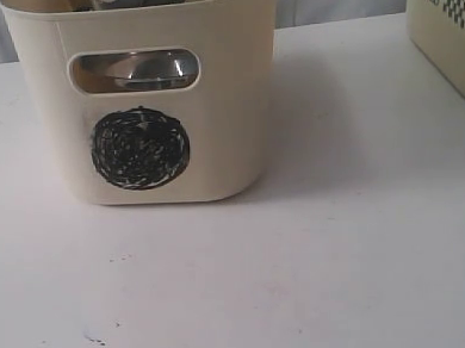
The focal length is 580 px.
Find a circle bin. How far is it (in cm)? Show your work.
Location: (150, 95)
Edge pixels: (35, 100), (267, 100)
Size in the image = 267 - 35 = 232 px
Real size ≈ 15.3 cm
Distance = focal length × real size / size in the image = 580 × 15.3 / 232 = 38.2 cm
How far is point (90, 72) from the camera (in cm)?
37.0
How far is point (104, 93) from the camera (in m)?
0.368
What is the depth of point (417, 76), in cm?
54.1
